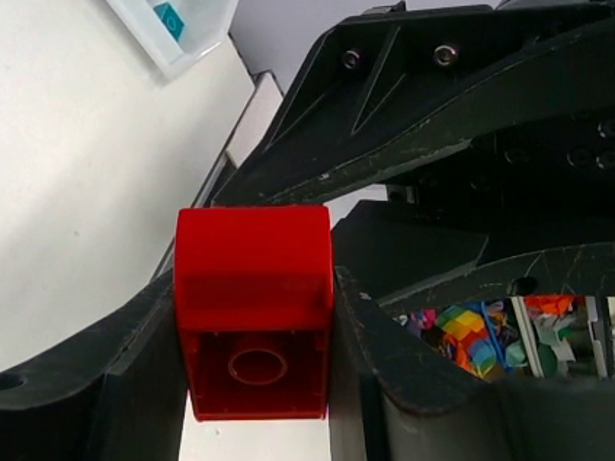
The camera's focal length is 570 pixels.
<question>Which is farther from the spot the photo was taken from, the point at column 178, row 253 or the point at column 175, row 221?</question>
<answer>point at column 175, row 221</answer>
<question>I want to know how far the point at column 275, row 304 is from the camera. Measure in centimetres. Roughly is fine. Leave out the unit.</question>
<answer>11</answer>
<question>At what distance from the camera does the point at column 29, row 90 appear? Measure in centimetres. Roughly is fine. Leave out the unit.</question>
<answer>43</answer>
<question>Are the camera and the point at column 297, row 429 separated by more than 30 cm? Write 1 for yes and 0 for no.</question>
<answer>1</answer>
